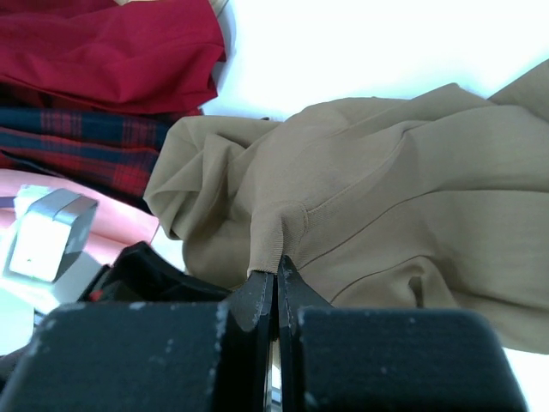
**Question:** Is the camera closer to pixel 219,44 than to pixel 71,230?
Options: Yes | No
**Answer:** No

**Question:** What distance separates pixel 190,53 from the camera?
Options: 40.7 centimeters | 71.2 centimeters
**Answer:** 40.7 centimeters

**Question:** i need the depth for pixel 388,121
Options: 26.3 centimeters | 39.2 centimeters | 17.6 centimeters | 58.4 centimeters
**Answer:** 26.3 centimeters

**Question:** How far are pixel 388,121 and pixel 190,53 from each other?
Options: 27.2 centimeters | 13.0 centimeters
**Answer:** 27.2 centimeters

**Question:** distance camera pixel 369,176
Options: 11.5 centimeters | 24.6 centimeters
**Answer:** 24.6 centimeters

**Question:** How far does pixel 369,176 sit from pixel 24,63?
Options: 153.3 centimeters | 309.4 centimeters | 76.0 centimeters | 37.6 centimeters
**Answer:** 37.6 centimeters

